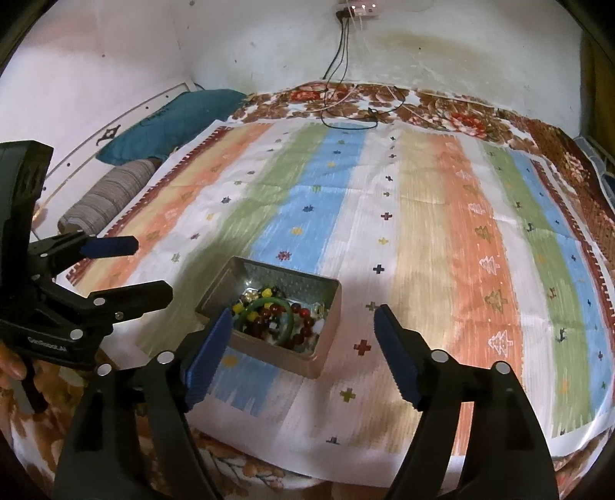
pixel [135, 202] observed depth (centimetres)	57.4
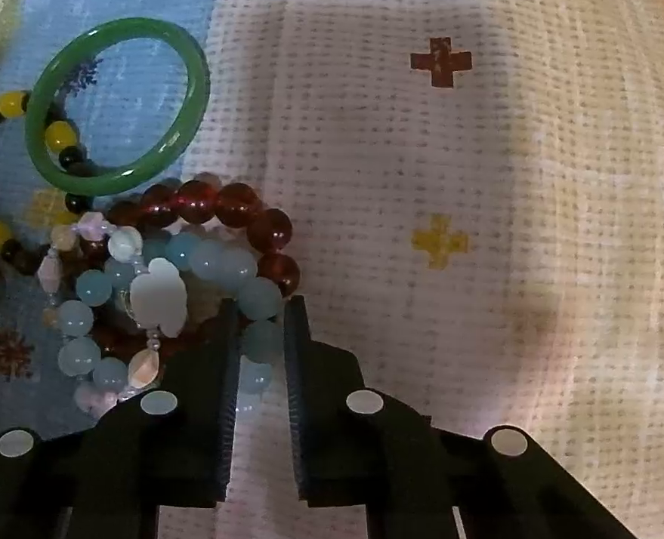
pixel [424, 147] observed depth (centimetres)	13.5
